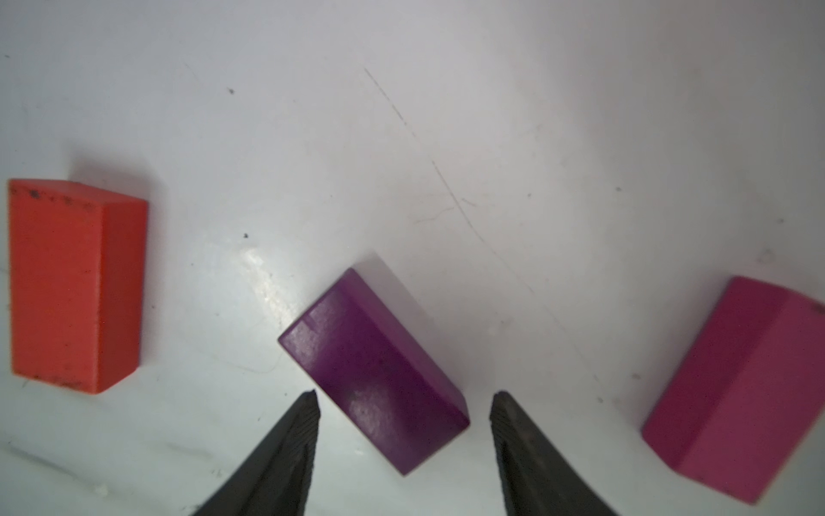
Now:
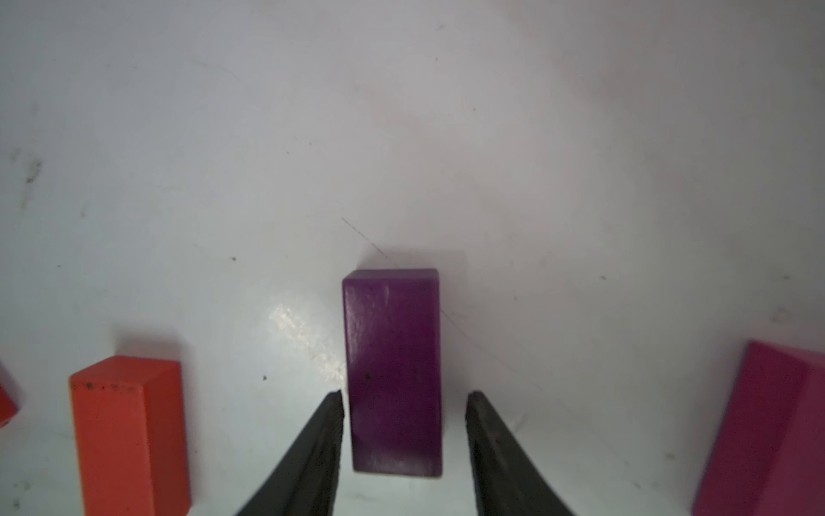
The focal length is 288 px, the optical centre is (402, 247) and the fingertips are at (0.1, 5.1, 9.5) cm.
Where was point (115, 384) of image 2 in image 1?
[68, 197]
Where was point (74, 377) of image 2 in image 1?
[16, 181]
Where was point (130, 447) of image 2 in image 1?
[78, 274]
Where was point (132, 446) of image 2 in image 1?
[81, 274]
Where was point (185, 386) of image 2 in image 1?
[150, 231]
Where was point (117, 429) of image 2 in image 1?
[64, 250]
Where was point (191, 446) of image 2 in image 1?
[148, 300]
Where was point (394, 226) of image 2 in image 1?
[419, 94]
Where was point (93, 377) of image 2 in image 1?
[41, 186]
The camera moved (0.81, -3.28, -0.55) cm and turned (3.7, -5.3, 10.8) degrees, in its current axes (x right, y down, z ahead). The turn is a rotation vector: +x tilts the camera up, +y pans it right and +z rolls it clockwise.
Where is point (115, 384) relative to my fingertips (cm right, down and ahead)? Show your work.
Match in image 1: (68, 197)
Lens distortion: small, but non-square pixels can throw off triangulation
Depth by eye ≈ 9.6 cm
Right of the camera ≈ -9.6 cm
Down from the camera ≈ 4.3 cm
From the fingertips = (right, down, depth) - fingertips = (-9.6, 4.3, 9.6) - (0.1, 5.1, 9.5) = (-9.7, -0.8, 0.1) cm
Would the fingertips close on that exact spot? no
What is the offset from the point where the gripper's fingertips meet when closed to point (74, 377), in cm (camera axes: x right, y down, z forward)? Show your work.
Match in image 1: (16, 181)
Lens distortion: small, but non-square pixels can throw off triangulation
Depth by eye ≈ 9.8 cm
Right of the camera ≈ -11.2 cm
Down from the camera ≈ 4.1 cm
From the fingertips = (right, down, depth) - fingertips = (-11.2, 4.1, 9.8) - (0.1, 5.1, 9.5) = (-11.3, -1.0, 0.3) cm
Would the fingertips close on that exact spot? no
